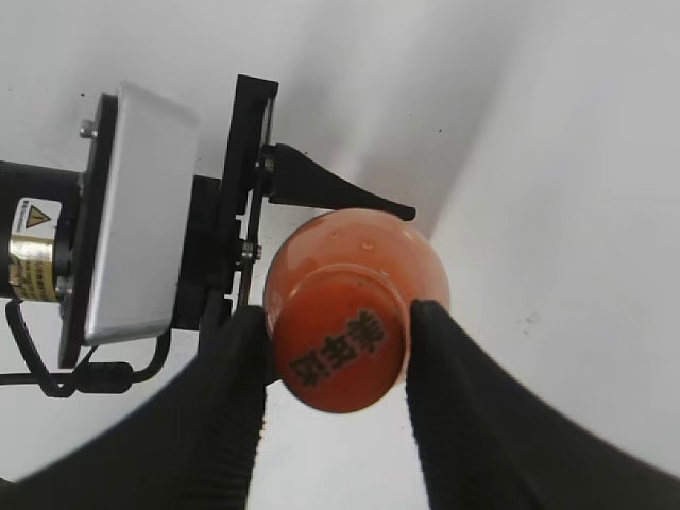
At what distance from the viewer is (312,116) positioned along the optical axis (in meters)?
0.356

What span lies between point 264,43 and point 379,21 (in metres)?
0.079

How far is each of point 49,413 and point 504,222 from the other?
14.11 inches

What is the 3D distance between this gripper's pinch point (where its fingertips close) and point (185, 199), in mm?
72

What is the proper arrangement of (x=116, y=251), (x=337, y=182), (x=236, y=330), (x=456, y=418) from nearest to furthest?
(x=456, y=418), (x=236, y=330), (x=116, y=251), (x=337, y=182)

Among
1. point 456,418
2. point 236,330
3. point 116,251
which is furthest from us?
point 116,251

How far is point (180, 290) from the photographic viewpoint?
0.214 m

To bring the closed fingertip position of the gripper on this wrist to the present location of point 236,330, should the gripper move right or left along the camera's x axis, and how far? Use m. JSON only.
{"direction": "left", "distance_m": 0.019}

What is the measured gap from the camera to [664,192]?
33.3cm

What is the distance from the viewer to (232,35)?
1.178 feet

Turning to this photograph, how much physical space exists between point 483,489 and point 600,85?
330 millimetres

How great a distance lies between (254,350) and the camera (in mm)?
105

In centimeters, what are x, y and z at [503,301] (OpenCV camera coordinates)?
(10.7, 4.4, 34.9)

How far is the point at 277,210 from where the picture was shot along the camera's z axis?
36.3 centimetres

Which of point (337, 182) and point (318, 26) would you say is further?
point (318, 26)

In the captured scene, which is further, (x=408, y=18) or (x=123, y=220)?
(x=408, y=18)

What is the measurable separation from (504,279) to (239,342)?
281 mm

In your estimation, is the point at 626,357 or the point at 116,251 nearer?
the point at 116,251

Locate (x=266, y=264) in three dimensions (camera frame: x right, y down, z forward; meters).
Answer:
(-0.054, 0.020, 0.366)

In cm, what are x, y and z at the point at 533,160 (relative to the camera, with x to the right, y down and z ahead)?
(12.5, -4.9, 34.1)

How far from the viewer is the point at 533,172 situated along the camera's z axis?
13.44 inches

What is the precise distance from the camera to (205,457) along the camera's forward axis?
0.071 metres

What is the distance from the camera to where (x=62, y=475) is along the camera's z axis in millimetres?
62

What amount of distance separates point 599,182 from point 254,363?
0.987ft

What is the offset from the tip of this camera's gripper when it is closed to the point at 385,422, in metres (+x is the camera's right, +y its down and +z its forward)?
(0.031, 0.104, 0.243)

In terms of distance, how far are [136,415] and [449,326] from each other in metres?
0.058

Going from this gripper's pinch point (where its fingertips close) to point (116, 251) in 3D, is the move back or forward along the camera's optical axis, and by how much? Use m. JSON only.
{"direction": "forward", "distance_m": 0.030}
